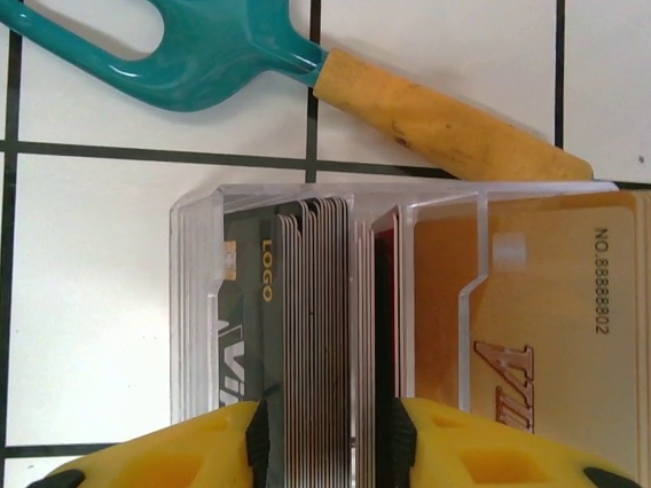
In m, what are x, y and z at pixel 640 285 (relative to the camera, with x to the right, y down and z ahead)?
(0.061, 0.008, 0.087)

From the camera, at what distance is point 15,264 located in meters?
0.146

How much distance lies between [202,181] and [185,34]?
0.159 feet

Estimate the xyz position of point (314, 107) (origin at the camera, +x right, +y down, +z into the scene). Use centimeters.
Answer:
(-0.4, -4.9, 16.5)

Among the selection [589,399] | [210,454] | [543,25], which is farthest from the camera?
[543,25]

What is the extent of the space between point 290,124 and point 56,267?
9.3cm

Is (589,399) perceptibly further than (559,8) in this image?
No

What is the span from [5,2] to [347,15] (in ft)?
0.365

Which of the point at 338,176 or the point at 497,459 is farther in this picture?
the point at 338,176

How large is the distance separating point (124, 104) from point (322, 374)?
0.116 meters

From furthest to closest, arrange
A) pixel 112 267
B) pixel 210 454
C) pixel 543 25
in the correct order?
pixel 543 25 → pixel 112 267 → pixel 210 454

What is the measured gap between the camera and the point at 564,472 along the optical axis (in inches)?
2.42

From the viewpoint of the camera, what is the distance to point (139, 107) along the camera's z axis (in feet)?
0.507

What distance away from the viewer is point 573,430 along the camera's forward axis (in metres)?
0.094

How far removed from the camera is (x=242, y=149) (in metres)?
0.160

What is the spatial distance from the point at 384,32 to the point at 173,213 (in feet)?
0.336

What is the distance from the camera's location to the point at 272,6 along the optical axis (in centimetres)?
15.4

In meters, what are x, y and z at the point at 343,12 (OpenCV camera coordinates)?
(0.007, -0.086, 0.169)

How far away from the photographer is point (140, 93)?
14.9 cm

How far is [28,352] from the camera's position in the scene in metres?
0.145

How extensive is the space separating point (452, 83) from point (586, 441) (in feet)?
0.431

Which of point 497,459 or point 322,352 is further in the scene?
point 322,352

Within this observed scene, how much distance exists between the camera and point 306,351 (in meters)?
0.098
